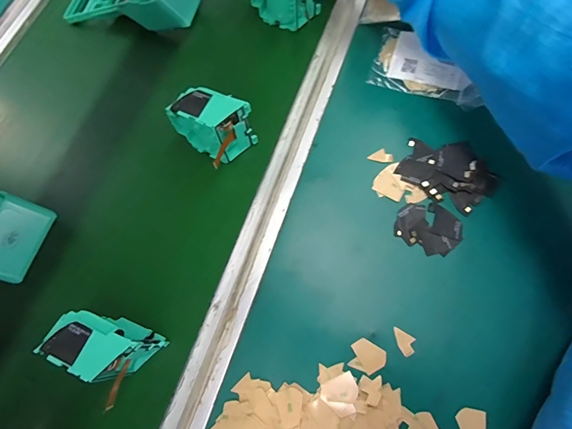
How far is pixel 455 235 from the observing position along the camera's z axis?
14.00 inches

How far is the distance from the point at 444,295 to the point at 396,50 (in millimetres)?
283

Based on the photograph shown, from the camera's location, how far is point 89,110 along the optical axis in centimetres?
46.5

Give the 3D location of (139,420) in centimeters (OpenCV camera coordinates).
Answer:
(-14.0, 19.7, 34.0)

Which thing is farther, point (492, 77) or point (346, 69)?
point (346, 69)

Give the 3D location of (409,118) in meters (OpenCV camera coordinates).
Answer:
(0.140, -0.109, 0.402)

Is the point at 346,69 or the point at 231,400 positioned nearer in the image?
the point at 231,400

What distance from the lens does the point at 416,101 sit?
0.409 metres

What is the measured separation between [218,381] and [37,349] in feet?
0.488

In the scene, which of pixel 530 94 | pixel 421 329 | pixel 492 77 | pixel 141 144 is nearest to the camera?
pixel 530 94

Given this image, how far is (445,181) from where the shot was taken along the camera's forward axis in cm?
37.2

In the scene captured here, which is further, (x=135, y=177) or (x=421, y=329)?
(x=135, y=177)

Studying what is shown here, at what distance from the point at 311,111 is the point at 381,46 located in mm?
119

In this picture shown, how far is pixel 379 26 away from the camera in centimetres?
43.6

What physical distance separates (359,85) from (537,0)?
18.4cm

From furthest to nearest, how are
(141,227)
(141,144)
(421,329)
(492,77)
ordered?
(141,144) > (141,227) > (421,329) > (492,77)

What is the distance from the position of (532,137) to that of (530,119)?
15mm

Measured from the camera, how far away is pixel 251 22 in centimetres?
49.5

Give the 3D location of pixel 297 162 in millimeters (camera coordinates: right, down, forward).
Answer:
(13, -57, 393)

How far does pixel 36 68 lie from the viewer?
1.550ft

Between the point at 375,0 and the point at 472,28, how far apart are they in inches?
7.07

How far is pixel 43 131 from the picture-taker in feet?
1.449

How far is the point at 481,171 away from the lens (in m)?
0.373
